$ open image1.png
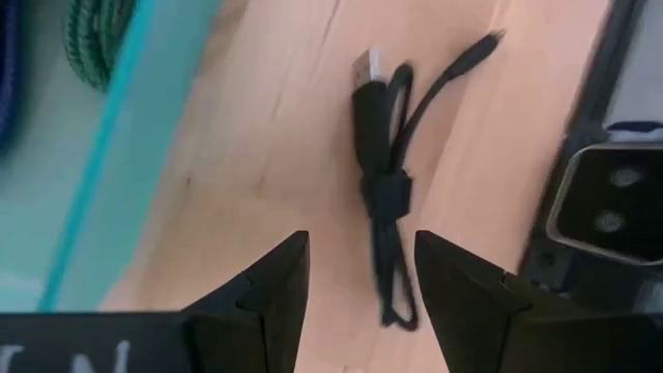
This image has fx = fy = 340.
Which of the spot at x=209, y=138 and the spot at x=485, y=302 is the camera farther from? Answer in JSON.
{"result": "spot at x=209, y=138"}
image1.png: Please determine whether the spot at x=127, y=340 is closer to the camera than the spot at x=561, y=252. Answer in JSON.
{"result": true}
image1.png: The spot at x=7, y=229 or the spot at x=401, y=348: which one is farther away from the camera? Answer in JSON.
{"result": "spot at x=401, y=348"}
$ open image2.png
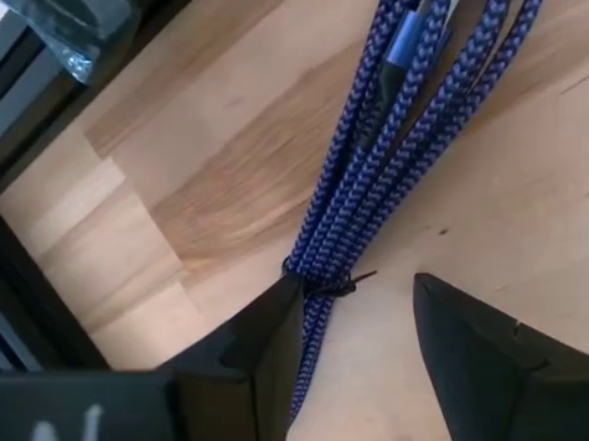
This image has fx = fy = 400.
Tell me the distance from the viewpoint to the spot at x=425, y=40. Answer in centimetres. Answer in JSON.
{"result_cm": 8.6}
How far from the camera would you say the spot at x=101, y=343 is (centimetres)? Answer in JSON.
{"result_cm": 16.8}
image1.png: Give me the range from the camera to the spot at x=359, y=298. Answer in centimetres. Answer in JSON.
{"result_cm": 13.7}
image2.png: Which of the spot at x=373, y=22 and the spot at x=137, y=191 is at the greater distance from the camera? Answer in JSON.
{"result": "spot at x=137, y=191"}
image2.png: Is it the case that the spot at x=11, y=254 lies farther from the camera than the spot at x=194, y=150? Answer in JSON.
{"result": true}
